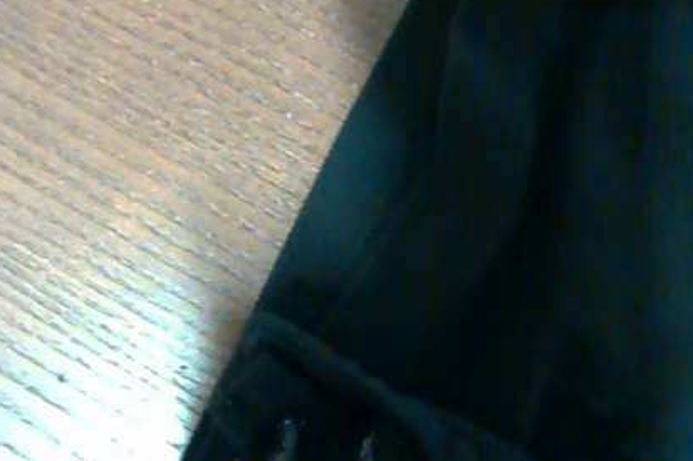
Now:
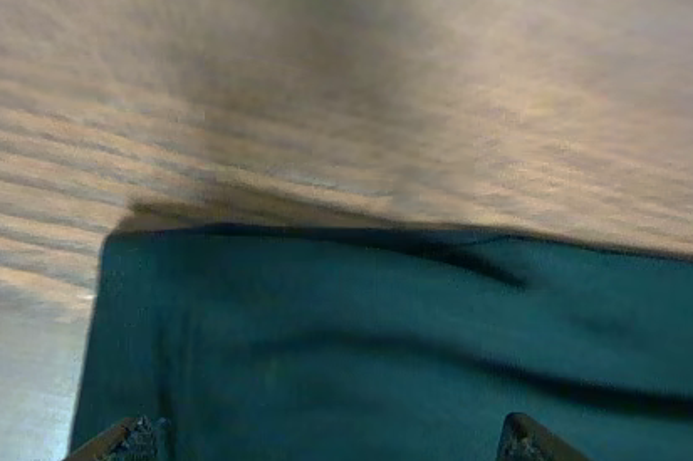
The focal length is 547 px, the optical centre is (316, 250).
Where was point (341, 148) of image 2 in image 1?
out of view
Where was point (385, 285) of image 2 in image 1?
out of view
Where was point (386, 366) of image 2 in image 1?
out of view
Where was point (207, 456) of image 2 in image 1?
[559, 259]
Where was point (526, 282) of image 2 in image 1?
out of view
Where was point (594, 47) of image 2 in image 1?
out of view
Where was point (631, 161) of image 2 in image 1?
out of view
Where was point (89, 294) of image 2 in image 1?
out of view
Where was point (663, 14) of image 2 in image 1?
out of view
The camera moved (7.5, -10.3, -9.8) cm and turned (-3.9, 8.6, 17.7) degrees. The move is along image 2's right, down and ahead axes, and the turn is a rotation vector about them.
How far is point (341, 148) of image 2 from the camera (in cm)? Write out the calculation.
Same point in image 1: out of view, so can't triangulate
Estimated depth ≈ 23.2 cm
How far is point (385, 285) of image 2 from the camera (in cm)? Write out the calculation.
Same point in image 1: out of view, so can't triangulate
Estimated depth ≈ 23.3 cm
